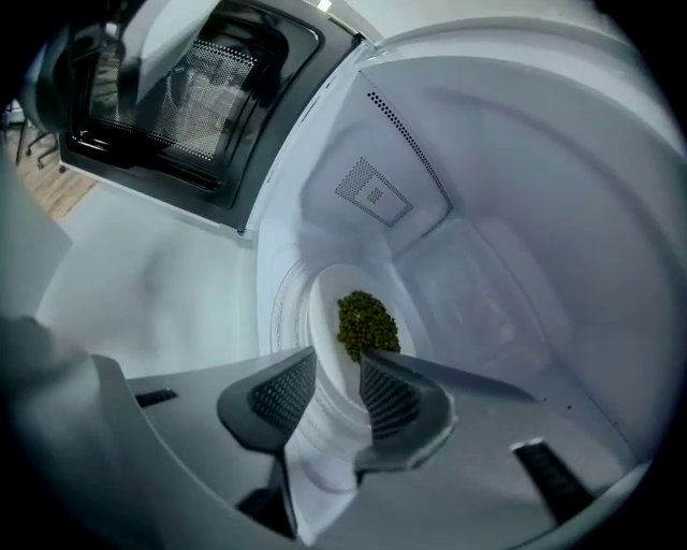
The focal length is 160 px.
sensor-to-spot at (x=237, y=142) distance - 0.114 metres.
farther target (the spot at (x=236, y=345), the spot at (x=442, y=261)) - The spot at (x=442, y=261).
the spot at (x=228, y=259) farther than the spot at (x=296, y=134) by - 0.056 metres.
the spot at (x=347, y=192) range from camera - 0.199 metres.
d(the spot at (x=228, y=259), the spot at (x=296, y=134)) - 0.154 metres.
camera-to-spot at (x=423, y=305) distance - 0.272 metres.
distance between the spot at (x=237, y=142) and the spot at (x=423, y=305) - 0.347 metres.
